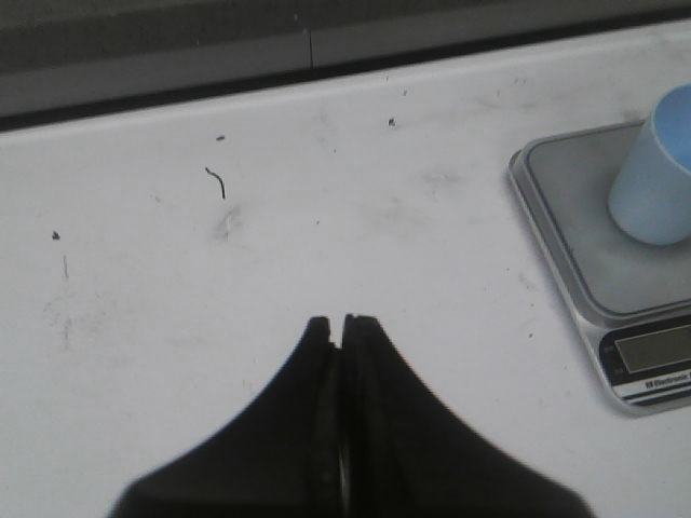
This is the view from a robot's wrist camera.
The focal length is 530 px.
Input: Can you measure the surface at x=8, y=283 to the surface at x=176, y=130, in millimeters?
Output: 173 millimeters
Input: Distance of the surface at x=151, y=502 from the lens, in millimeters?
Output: 54 millimeters
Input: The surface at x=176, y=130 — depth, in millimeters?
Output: 453 millimeters
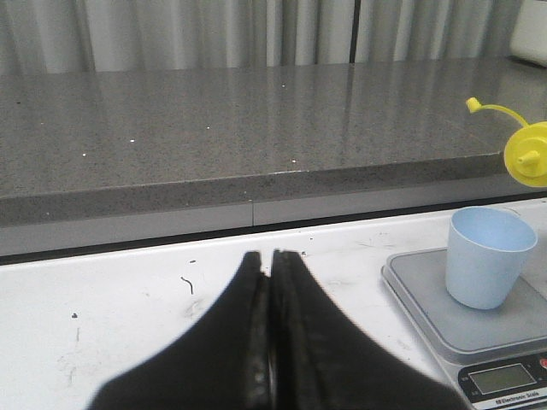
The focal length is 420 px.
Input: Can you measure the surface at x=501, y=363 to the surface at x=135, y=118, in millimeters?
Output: 650 millimeters
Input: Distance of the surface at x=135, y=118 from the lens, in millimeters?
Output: 752 millimeters
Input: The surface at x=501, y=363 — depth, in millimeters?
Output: 384 millimeters
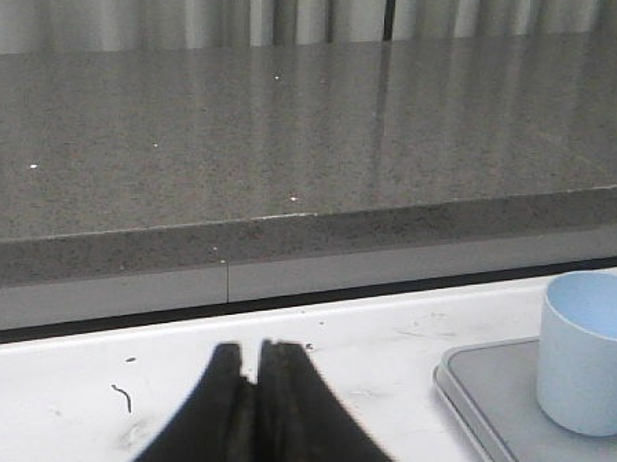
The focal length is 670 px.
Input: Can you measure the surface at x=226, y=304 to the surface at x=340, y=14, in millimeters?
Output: 745 millimeters
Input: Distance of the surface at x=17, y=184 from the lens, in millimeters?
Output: 604 millimeters
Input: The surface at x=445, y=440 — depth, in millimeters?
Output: 476 millimeters
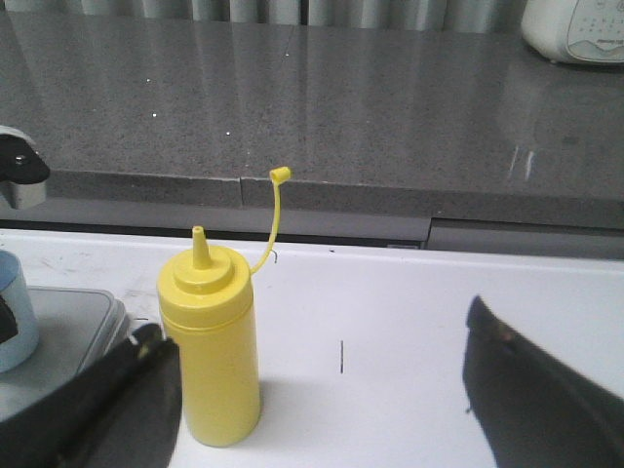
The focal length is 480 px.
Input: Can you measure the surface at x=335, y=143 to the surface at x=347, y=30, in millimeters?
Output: 506 millimeters
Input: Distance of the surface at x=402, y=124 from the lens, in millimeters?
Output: 660 millimeters
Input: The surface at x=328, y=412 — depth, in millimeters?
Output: 415 millimeters
